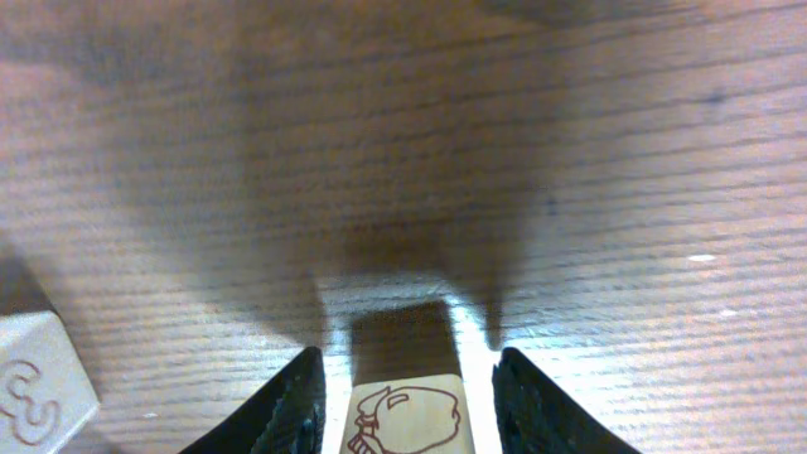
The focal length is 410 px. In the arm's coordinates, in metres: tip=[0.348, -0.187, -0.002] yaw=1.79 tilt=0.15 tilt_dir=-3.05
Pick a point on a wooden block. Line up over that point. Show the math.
Wooden block: at (407, 414)
Where the gripper would land: (402, 372)
Offset right in the image ~ 0.001 m
Offset up in the image ~ 0.001 m
Image right, in the arm's axes = (cos(yaw), sin(yaw)) = (cos(1.79), sin(1.79)) = (-0.217, 0.976)
Image up, in the arm's axes = (-sin(yaw), cos(yaw)) = (-0.976, -0.217)
Move = offset right * image right + offset up * image up = 0.001 * (-0.217, 0.976) + 0.001 * (-0.976, -0.217) = (-0.001, 0.001) m
New position = tip + move = (0.348, -0.187) + (-0.001, 0.001) = (0.347, -0.186) m
Length of the move = sqrt((-0.001)**2 + 0.001**2) = 0.001 m
Lined up already (within 0.02 m)? 0.001 < 0.02, so yes
